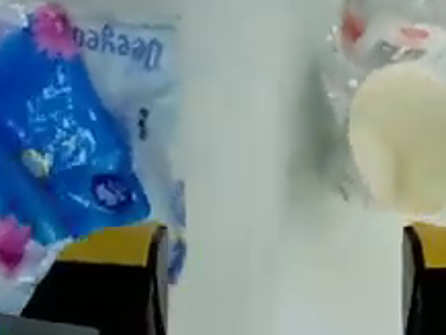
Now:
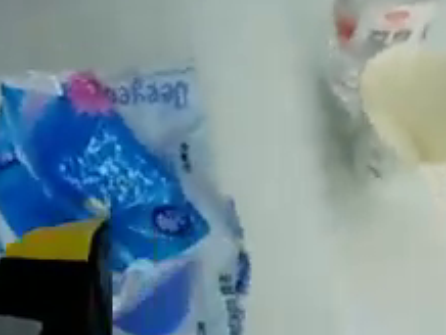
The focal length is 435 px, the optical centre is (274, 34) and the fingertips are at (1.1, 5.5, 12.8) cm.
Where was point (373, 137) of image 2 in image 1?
[349, 161]
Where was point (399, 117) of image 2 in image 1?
[386, 145]
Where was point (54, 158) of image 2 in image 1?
[1, 97]
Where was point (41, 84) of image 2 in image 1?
[6, 12]
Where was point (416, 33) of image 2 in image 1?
[429, 55]
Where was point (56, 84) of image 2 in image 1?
[21, 14]
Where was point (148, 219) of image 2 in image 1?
[87, 186]
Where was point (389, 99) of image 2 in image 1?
[380, 123]
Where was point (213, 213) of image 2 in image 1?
[158, 193]
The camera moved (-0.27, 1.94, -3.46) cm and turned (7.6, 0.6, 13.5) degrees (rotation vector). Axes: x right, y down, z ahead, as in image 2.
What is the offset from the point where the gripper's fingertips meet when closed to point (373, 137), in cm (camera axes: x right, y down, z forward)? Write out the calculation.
Match in image 1: (349, 161)
Lens distortion: small
With the camera's turn undone = (349, 161) rotated by (-7.6, -0.6, -13.5) degrees = (383, 204)
Disparity in y = 204 - 137 = 67 px
Pixels from centre = 204 - 34 = 170 px
Depth = (focal length × move down - pixels from centre × move ahead) / disparity = (435 × 1.94 - 170 × (-3.46)) / 67 = (843.9 - (-588.2)) / 67 = 1432.1 / 67 = 21.4 cm
Right of the camera ≈ 5.0 cm
Down from the camera ≈ 5.3 cm
From the fingertips = (right, down, depth) - fingertips = (5.0, 5.3, 21.4) - (1.1, 5.5, 12.8) = (3.9, -0.2, 8.6) cm
Between the fingers? no
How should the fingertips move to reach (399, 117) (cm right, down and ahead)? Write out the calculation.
Match in image 1: (386, 145)
Lens distortion: small
With the camera's turn undone = (386, 145) rotated by (-7.6, -0.6, -13.5) degrees = (416, 178)
Disparity in y = 178 - 117 = 61 px
Pixels from centre = 178 - 34 = 144 px
Depth = (focal length × move down - pixels from centre × move ahead) / disparity = (435 × 1.94 - 144 × (-3.46)) / 61 = (843.9 - (-498.24)) / 61 = 1342.14 / 61 = 22.0 cm
Right of the camera ≈ 6.6 cm
Down from the camera ≈ 4.4 cm
From the fingertips = (right, down, depth) - fingertips = (6.6, 4.4, 22.0) - (1.1, 5.5, 12.8) = (5.5, -1.1, 9.2) cm
Between the fingers? no
